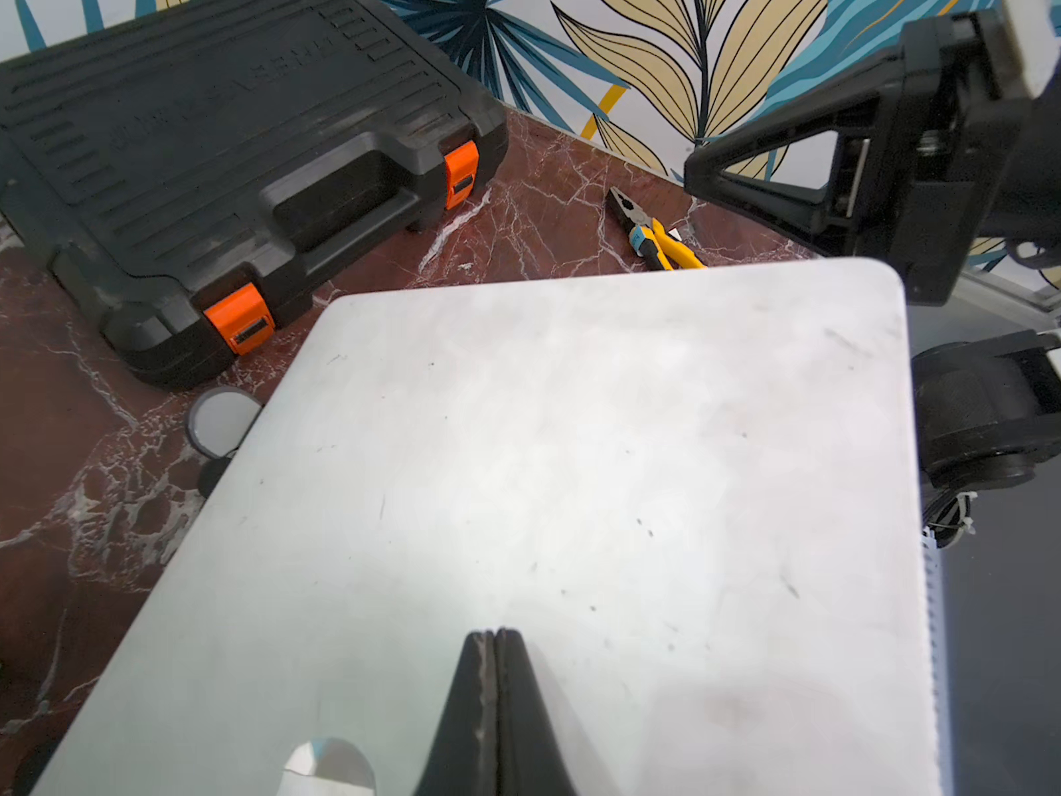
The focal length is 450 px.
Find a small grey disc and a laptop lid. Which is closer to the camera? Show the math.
Small grey disc: pixel (220, 419), depth ≈ 18.8 cm
Laptop lid: pixel (579, 448), depth ≈ 12.9 cm
Depths: 12.9 < 18.8
Closer to the camera: laptop lid
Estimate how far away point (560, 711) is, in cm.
9.4
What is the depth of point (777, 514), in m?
0.101
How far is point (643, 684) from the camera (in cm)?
9.2
